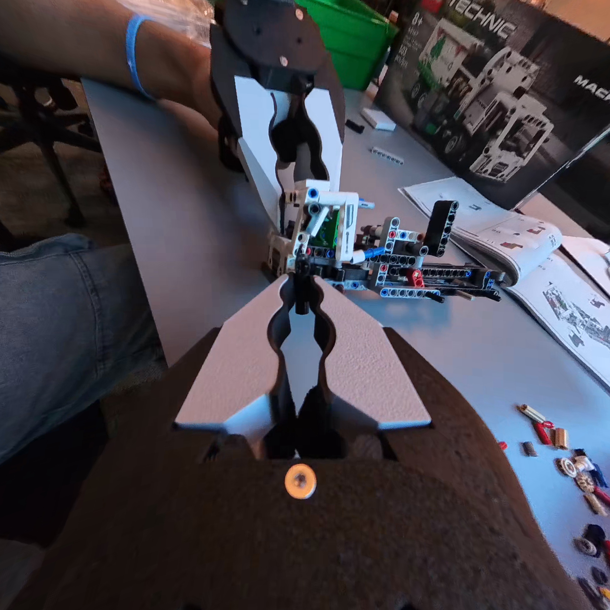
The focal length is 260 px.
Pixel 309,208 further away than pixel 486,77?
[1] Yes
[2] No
[2]
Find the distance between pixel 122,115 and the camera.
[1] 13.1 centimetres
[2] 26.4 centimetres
[2]
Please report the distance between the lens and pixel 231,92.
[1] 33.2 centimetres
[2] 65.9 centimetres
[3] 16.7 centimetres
[3]
